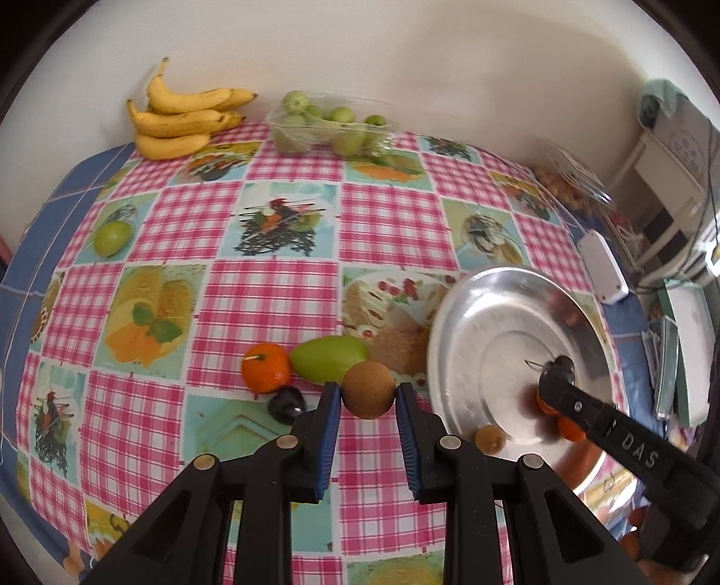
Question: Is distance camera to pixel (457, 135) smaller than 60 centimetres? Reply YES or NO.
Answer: YES

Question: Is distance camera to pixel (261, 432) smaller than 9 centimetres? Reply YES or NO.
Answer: NO

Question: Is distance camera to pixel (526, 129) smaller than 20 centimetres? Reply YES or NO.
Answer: NO

